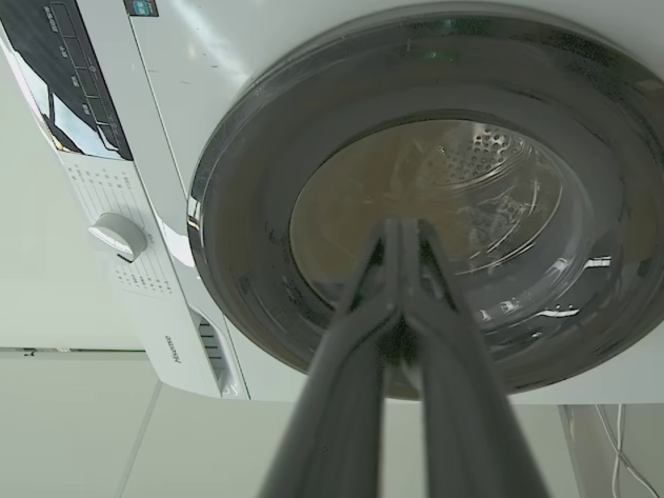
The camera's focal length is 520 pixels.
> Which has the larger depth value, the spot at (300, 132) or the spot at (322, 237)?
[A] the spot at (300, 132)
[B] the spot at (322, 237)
[B]
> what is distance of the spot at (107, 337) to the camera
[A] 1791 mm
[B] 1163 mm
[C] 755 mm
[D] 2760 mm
[A]
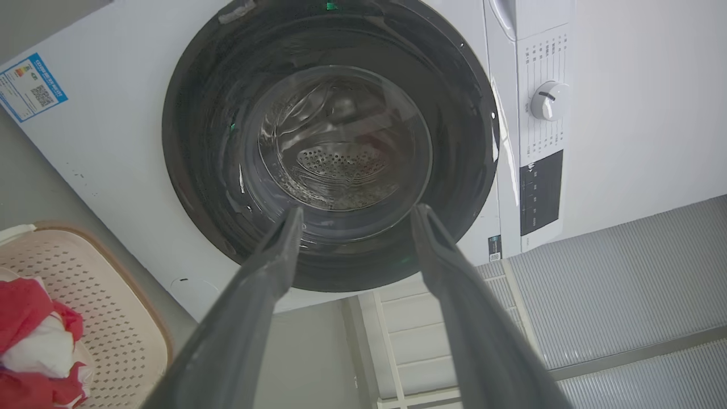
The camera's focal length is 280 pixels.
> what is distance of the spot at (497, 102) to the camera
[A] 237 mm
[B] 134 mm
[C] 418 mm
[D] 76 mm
[C]
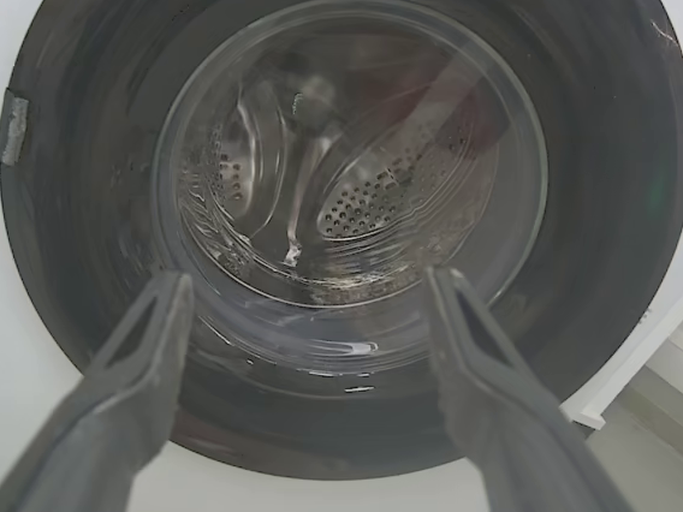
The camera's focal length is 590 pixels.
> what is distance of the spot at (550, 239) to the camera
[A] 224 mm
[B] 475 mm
[B]
